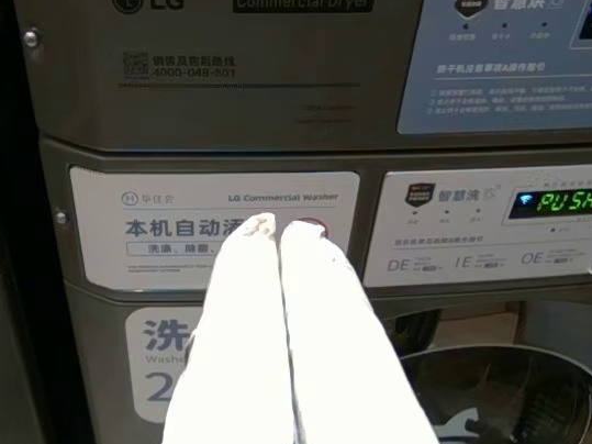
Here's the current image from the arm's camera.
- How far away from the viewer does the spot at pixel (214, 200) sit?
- 48.9 cm.
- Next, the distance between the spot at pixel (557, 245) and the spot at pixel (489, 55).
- 18.7 cm.
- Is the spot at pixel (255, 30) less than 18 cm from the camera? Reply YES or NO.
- NO.
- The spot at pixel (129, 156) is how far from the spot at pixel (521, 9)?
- 24.5 cm.
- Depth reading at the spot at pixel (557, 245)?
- 57.3 cm.
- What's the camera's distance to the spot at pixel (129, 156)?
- 45.9 cm.
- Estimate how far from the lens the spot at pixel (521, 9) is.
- 43.5 cm.
